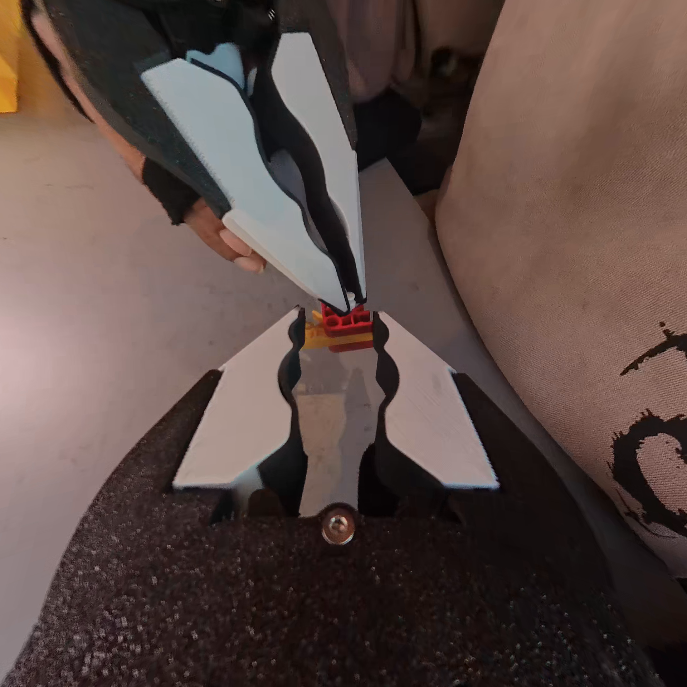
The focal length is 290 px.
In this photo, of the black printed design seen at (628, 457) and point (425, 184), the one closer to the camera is the black printed design seen at (628, 457).
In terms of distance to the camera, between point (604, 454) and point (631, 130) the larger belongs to point (604, 454).
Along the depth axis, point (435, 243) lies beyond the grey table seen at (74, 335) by 0.074 m.
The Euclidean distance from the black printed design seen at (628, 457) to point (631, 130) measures 0.153 m.
